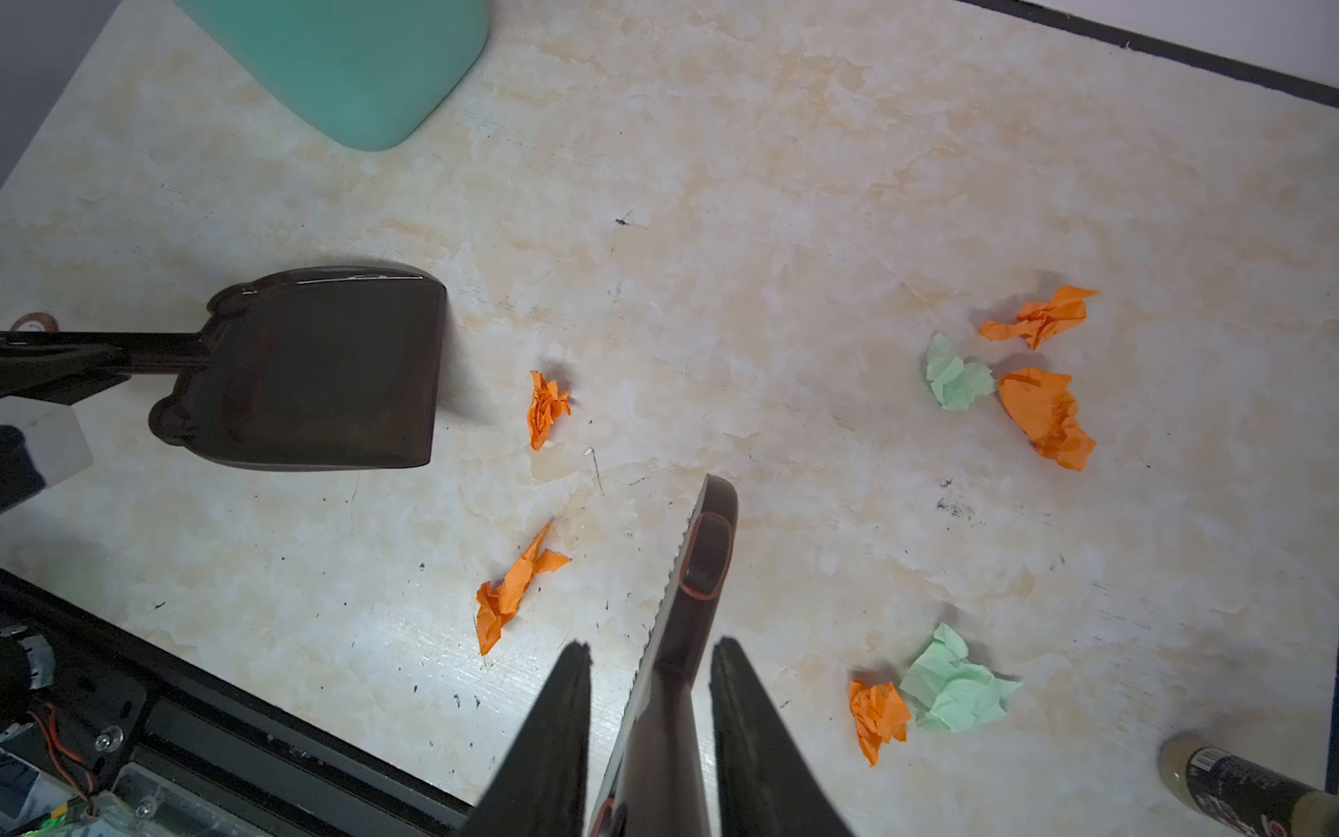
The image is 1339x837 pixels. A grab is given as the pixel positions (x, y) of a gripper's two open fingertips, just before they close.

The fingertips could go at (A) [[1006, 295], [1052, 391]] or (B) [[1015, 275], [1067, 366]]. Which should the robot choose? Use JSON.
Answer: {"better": "B", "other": "blocked"}

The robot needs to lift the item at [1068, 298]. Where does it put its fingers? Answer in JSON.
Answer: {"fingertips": [[1011, 296], [1045, 360]]}

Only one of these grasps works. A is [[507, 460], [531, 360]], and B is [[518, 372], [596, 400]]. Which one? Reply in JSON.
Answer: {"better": "B", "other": "slips"}

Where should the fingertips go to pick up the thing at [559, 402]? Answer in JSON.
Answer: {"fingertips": [[520, 412], [586, 419]]}

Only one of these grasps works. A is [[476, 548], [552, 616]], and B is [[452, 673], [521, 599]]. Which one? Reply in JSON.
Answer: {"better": "A", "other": "finger_hits_object"}

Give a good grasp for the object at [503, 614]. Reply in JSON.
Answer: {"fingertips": [[483, 561], [542, 598]]}

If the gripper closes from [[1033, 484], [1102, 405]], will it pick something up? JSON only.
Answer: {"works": true}

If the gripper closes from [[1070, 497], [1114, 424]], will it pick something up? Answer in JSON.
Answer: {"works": false, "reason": "slips"}

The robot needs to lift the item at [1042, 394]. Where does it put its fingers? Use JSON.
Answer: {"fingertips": [[1002, 432], [1057, 370]]}

